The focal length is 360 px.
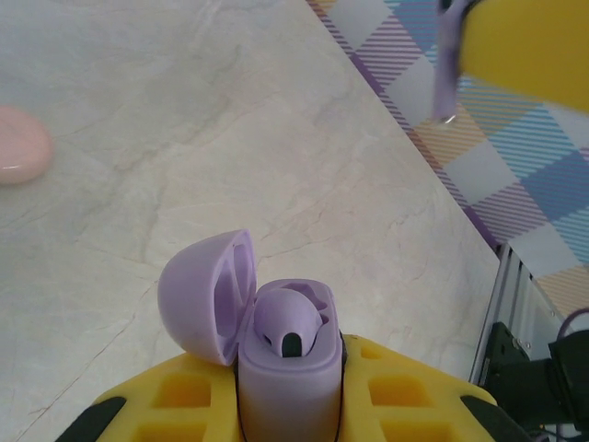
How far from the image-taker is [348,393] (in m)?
0.062

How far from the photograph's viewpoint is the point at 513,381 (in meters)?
0.384

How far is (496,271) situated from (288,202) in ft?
1.322

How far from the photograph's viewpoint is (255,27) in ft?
1.511

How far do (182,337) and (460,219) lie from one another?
1.909ft

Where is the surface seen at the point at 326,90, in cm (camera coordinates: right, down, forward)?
(5.1, -18.1, 49.6)

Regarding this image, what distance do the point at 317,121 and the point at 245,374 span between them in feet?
1.364

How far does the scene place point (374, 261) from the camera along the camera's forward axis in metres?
0.388

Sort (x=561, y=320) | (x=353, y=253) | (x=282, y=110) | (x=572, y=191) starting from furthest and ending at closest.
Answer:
(x=561, y=320) → (x=572, y=191) → (x=282, y=110) → (x=353, y=253)

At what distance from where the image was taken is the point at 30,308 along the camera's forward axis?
0.628 feet

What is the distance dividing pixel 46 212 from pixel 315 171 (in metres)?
0.256

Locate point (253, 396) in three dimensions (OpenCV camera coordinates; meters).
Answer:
(-0.006, 0.031, 0.063)

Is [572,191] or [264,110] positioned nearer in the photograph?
[264,110]

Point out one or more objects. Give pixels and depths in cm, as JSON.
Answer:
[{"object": "charging case", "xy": [285, 368], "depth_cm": 6.1}, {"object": "lid", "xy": [207, 296], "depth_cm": 6.5}]

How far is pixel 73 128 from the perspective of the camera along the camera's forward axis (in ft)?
0.826

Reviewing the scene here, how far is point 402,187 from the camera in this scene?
0.502m

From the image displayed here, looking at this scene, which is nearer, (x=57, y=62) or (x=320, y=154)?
(x=57, y=62)

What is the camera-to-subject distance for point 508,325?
0.506 meters
